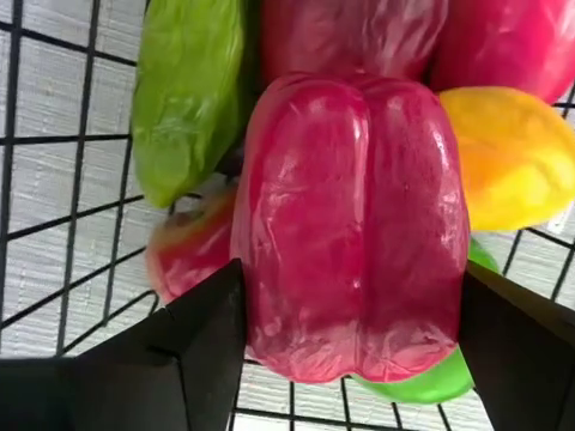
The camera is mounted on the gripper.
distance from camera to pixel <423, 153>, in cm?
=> 8.5 centimeters
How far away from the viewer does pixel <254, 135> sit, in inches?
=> 3.6 inches
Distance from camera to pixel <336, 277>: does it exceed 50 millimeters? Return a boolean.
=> true
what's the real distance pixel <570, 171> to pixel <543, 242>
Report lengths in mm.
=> 116 millimeters
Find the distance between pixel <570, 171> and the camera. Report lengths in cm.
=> 11.9 centimeters
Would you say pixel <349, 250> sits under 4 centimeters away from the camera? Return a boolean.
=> false
